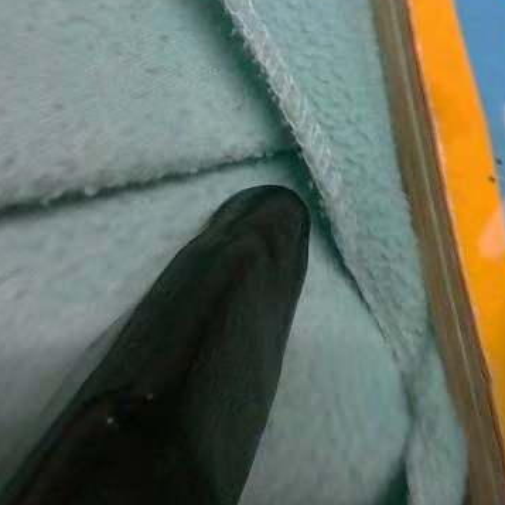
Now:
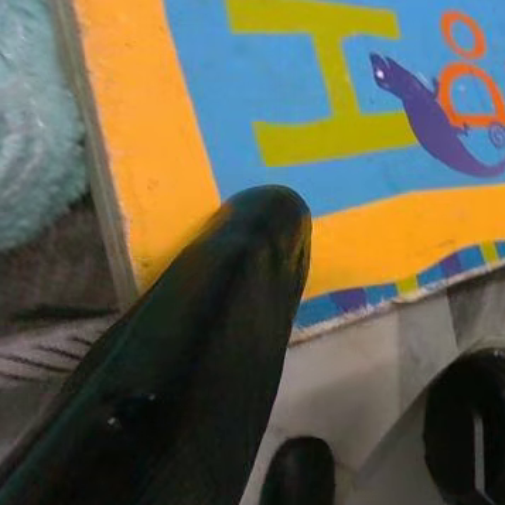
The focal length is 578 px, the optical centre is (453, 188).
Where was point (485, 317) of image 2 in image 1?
out of view
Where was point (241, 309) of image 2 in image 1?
on the gripper
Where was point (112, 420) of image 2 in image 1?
on the gripper
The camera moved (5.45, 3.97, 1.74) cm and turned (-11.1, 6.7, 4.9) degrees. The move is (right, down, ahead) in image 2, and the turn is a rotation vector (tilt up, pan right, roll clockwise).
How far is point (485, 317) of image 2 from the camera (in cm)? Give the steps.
Same point in image 1: out of view, so can't triangulate
Depth ≈ 80.2 cm
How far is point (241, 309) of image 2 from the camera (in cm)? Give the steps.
Same point in image 1: it moves with the camera, so can't triangulate
Depth ≈ 7.1 cm
